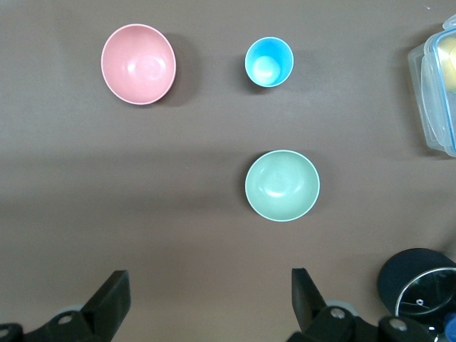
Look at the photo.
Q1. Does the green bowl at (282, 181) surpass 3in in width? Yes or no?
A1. yes

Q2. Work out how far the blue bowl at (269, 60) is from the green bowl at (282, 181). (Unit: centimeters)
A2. They're about 23.0cm apart.

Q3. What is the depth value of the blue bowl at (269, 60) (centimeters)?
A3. Looks like 50.5cm.

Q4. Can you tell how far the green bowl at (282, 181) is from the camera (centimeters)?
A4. 54.6cm or so.

